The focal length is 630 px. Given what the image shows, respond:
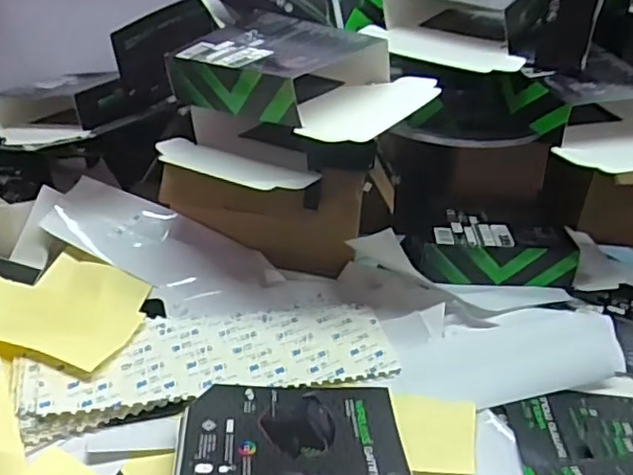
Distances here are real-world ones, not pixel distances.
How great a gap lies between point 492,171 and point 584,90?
205 mm

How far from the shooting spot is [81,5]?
1.058 meters

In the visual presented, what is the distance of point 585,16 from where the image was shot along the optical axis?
0.716 m

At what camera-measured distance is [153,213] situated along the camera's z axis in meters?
0.770

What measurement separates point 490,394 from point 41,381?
42.8cm

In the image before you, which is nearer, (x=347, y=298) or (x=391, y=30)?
(x=347, y=298)

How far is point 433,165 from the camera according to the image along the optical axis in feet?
2.933

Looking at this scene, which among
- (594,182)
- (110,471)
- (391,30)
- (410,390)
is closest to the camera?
(110,471)

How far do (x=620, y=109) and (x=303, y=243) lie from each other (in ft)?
1.398

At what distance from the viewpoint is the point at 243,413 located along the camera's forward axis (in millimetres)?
544

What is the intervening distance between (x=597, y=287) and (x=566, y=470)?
0.299 m

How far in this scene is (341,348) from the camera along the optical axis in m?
0.661

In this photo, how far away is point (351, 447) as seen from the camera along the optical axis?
52.1 cm

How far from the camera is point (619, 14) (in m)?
0.805

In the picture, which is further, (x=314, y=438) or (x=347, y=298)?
(x=347, y=298)

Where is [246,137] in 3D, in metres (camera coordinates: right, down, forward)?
(-0.085, -0.121, 0.768)

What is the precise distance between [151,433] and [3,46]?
79.0 cm

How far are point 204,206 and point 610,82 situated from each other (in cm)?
48.8

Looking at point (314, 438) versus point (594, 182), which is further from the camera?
point (594, 182)

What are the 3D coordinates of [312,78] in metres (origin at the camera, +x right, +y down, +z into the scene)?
(-0.005, -0.181, 0.724)

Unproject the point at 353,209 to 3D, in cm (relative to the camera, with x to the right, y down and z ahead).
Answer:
(4.1, -3.1, 70.7)

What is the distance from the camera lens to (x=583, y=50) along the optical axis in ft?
2.380

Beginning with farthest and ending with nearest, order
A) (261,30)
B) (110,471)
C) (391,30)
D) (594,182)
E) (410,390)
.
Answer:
(594,182) → (391,30) → (261,30) → (410,390) → (110,471)
